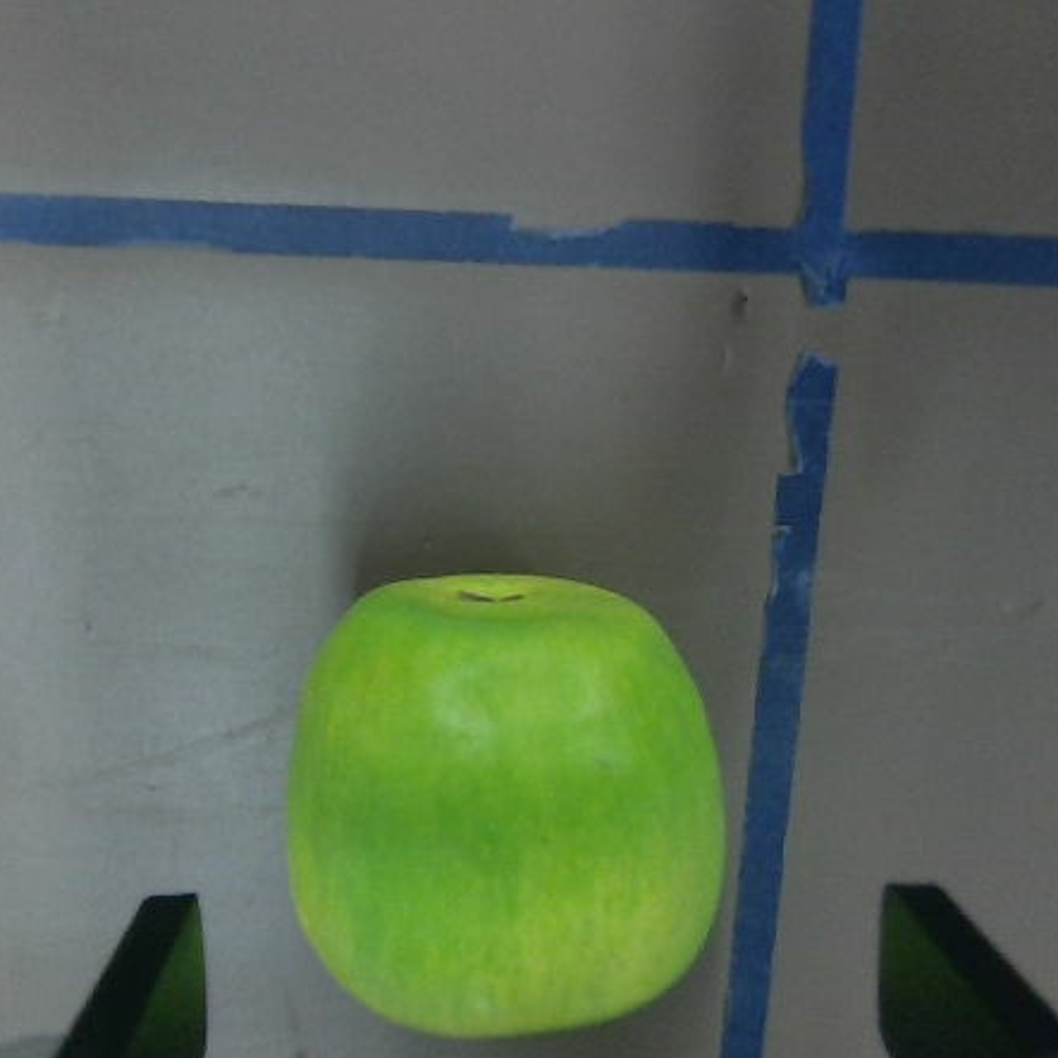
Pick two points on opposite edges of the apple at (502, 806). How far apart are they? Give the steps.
Physical size ≈ 7.6 cm
Opposite edges: (287, 806), (722, 806)
Size in the image = 722 - 287 = 435 px
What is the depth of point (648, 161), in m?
0.215
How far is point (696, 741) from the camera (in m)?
0.191
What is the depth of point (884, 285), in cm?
21.9
